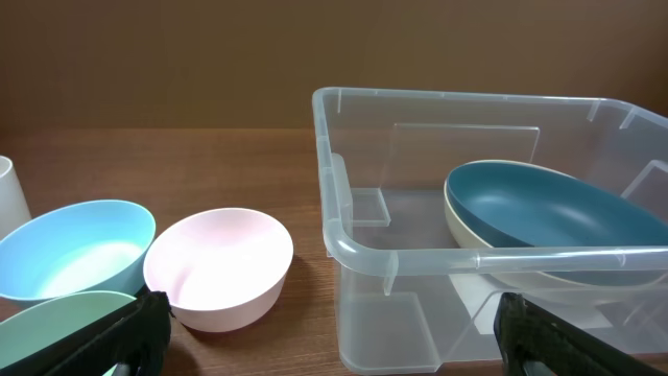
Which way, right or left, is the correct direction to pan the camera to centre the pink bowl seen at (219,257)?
left
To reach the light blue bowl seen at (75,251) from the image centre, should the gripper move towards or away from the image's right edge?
away from
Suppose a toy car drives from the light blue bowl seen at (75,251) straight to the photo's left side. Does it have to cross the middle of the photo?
no
